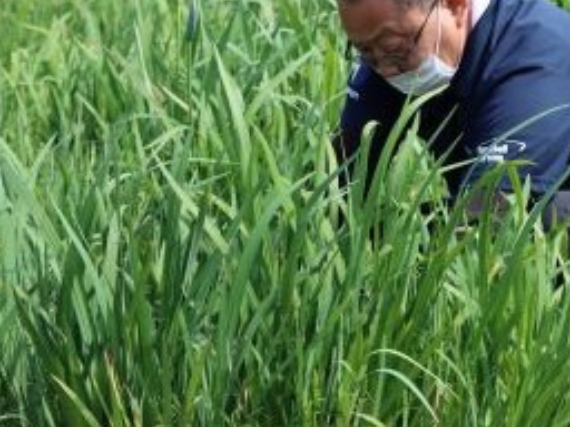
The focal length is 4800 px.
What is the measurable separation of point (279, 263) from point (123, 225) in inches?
12.6

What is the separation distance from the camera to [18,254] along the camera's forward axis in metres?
6.58

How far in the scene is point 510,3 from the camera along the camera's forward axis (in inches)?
300

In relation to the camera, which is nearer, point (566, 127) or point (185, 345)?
point (185, 345)

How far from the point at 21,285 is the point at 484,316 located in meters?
0.64

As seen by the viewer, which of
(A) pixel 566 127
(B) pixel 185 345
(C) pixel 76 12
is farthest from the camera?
(C) pixel 76 12

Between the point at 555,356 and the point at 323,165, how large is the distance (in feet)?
1.64

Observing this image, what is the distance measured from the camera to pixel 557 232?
23.5ft

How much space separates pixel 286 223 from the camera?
6.54m

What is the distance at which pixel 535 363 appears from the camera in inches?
261

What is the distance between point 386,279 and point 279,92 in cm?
237

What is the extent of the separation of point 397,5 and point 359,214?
2.78ft

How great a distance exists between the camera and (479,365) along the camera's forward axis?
6724mm

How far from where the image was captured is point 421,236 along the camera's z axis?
22.1ft

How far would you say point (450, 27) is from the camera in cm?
744

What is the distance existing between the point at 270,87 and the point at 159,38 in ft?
7.54

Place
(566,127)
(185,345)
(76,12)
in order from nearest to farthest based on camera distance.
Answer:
(185,345), (566,127), (76,12)

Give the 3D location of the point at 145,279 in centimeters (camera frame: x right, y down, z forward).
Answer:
(-18, 9, 625)

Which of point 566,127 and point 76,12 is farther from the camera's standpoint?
point 76,12

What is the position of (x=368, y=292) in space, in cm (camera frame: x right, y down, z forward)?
(11, 11, 660)

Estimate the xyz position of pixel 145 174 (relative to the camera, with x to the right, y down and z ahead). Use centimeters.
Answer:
(-20, -6, 692)

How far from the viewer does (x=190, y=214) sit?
659cm

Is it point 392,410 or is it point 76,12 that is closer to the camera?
point 392,410
